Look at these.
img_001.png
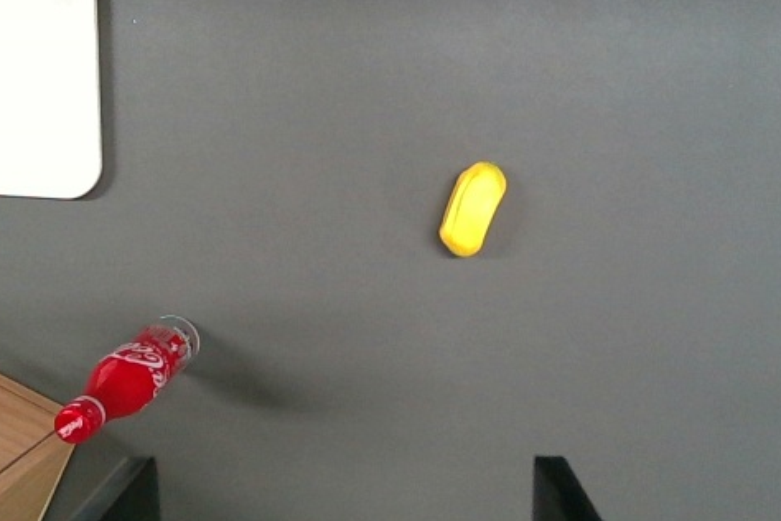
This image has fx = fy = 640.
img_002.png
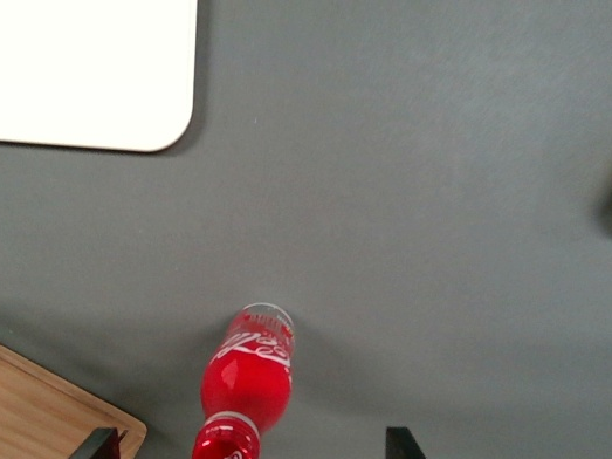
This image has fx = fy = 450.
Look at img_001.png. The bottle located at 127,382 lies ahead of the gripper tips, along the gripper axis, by 33.6 centimetres.
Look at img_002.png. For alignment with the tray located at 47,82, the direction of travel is left.
